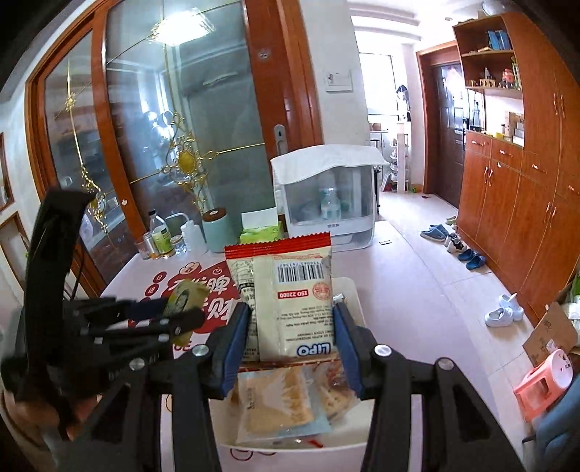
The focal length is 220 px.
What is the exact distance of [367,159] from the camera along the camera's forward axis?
504 millimetres

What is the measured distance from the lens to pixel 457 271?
140.2 cm

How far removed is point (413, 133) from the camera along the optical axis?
8.087ft

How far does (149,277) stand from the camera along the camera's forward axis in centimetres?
68.8

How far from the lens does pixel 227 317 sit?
1.632 ft

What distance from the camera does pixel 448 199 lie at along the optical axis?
94.13 inches

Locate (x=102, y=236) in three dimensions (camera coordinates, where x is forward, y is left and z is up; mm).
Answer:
(1014, 1183, 86)

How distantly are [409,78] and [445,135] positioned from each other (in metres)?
0.934

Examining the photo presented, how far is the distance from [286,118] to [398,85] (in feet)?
9.388

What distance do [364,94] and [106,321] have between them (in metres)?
0.786

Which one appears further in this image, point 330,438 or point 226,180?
point 226,180

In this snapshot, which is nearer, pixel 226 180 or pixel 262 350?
pixel 262 350

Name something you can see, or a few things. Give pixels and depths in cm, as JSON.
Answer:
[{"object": "red-edged Lipo biscuit packet", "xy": [286, 297], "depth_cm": 12.2}]

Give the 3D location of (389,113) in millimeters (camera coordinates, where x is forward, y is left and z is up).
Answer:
(2452, -1389, 1914)

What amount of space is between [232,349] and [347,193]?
0.546 metres

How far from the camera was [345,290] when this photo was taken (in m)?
0.437

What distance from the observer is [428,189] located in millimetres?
2681

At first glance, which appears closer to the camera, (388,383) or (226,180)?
(388,383)
